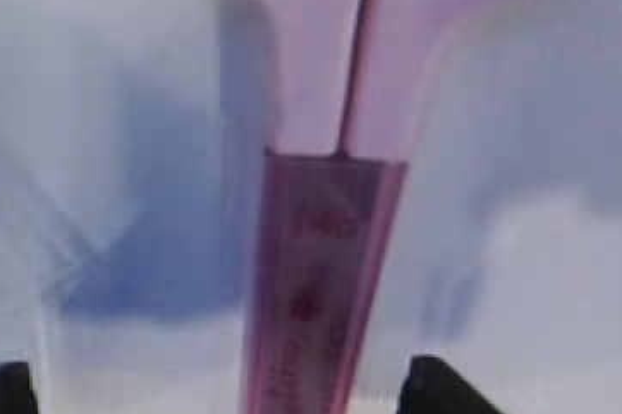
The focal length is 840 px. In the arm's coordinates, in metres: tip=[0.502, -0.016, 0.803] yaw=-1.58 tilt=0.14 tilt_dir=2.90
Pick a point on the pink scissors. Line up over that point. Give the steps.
Pink scissors: at (363, 6)
Where the gripper would land: (216, 344)
Offset right in the image ~ 0.019 m
Offset up in the image ~ 0.052 m
Image right, in the arm's axes = (cos(yaw), sin(yaw)) = (cos(-1.58), sin(-1.58)) = (-0.009, -1.000)
Image up, in the arm's axes = (-sin(yaw), cos(yaw)) = (1.000, -0.009)
Move = offset right * image right + offset up * image up = 0.019 * (-0.009, -1.000) + 0.052 * (1.000, -0.009) = (0.052, -0.019) m
Target = tip + move = (0.502, -0.016) + (0.052, -0.019) = (0.554, -0.035) m
Distance to move = sqrt(0.052**2 + (-0.019)**2) = 0.055 m
Lined up before moving (within 0.02 m)? 0.055 >= 0.02, so no
